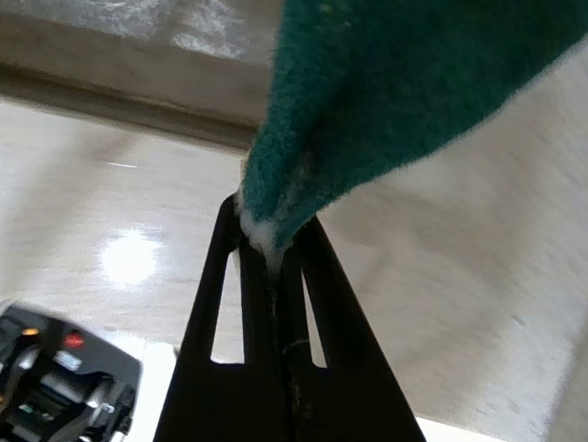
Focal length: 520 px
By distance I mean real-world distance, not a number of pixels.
Q1. How far is pixel (373, 258) away from pixel (105, 223)?
A1. Approximately 0.129 metres

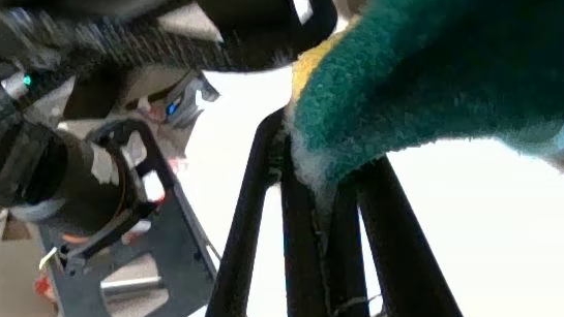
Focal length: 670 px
Q2. How far is pixel (507, 304) away from pixel (197, 266)?
A2. Approximately 0.291 metres

